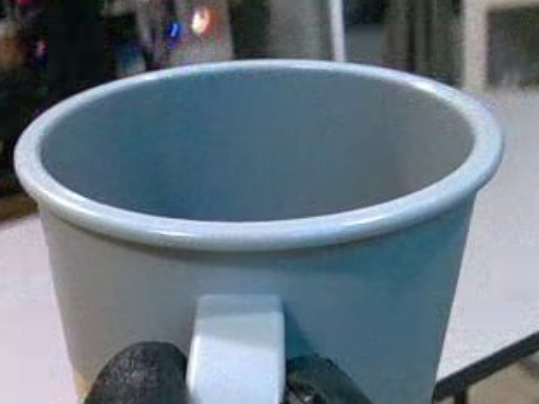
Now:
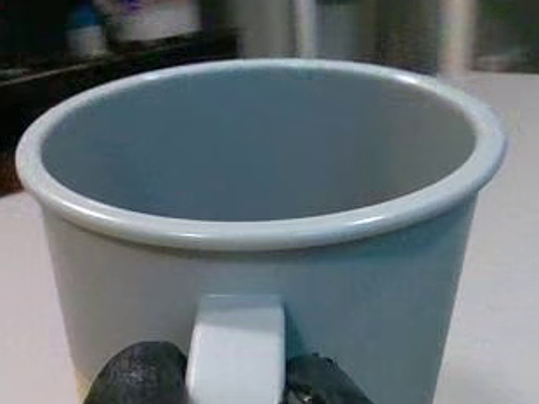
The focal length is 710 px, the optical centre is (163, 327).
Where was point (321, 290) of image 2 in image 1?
moved
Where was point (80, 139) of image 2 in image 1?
on the gripper
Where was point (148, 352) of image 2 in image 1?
on the gripper
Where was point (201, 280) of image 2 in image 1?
moved
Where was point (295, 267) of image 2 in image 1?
moved
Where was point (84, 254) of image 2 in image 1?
on the gripper
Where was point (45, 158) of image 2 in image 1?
on the gripper
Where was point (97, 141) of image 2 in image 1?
moved
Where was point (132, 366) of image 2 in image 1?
on the gripper
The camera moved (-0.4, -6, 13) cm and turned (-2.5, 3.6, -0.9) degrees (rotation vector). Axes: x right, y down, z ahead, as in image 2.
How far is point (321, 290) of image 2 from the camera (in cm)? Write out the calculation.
In image 1: it moved, so can't triangulate
Estimated depth ≈ 9.6 cm
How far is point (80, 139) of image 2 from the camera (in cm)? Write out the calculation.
In image 1: it moves with the camera, so can't triangulate
Estimated depth ≈ 13.9 cm
